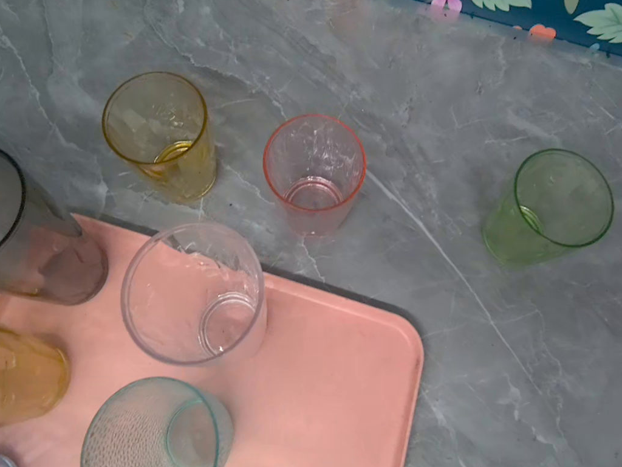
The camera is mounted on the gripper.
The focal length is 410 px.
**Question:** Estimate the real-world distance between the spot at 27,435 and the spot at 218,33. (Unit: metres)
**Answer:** Approx. 0.427 m

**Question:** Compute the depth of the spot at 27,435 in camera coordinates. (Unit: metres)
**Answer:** Approx. 0.343 m

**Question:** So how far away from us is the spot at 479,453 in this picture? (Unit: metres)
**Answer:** Approx. 0.342 m

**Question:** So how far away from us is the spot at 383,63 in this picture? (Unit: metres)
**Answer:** Approx. 0.486 m

